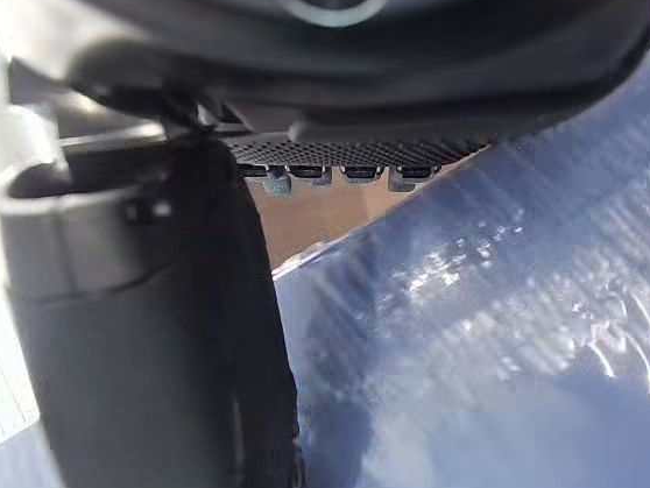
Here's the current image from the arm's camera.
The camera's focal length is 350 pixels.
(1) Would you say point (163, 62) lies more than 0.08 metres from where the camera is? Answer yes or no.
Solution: No.
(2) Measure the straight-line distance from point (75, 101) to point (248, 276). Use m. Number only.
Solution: 0.04
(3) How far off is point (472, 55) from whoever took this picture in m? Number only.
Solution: 0.05
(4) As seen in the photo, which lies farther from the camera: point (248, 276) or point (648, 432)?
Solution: point (648, 432)
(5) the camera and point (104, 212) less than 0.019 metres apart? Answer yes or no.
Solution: No.
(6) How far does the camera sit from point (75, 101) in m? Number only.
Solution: 0.04
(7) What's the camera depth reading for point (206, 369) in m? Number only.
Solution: 0.06
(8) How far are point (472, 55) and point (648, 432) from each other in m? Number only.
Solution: 0.17
